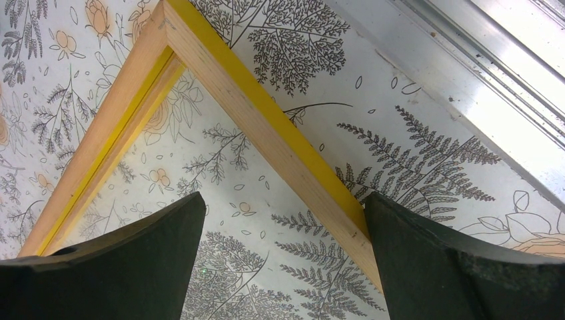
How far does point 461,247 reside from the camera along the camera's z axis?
0.076 metres

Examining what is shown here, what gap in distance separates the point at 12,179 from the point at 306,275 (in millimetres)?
293

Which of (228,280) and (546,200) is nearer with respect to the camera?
(546,200)

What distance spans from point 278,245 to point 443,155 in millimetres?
109

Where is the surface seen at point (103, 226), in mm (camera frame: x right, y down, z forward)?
(-158, 55, 248)

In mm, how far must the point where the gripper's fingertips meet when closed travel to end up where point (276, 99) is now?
51

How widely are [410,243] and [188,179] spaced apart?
0.145 metres

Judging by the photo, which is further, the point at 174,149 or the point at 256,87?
the point at 174,149

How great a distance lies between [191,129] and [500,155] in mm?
161

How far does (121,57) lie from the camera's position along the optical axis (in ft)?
0.577

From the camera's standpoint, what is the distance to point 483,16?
11.1 cm

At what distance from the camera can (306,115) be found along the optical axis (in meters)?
0.147

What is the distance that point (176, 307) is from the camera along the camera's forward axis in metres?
0.112

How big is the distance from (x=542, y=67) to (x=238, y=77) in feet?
0.412

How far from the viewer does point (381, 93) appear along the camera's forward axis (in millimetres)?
131

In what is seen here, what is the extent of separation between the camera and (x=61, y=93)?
0.207m

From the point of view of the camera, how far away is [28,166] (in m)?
0.255

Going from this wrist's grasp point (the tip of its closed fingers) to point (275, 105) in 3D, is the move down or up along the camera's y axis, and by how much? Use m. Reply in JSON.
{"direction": "up", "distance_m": 0.048}

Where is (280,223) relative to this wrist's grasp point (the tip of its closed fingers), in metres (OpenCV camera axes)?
(-0.002, 0.018, 0.028)

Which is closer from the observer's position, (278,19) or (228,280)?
(278,19)

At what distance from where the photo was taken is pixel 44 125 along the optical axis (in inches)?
8.92

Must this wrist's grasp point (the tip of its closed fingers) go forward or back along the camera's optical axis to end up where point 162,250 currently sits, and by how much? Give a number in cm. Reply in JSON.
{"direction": "back", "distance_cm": 5.0}

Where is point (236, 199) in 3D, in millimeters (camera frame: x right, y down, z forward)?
(-31, 23, 183)

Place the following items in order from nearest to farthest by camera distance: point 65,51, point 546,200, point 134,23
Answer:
point 546,200
point 134,23
point 65,51

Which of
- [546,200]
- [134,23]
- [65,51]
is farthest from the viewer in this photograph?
[65,51]

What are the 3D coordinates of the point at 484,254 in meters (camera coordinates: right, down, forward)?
(0.048, 0.022, 0.069)

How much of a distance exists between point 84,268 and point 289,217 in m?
0.121
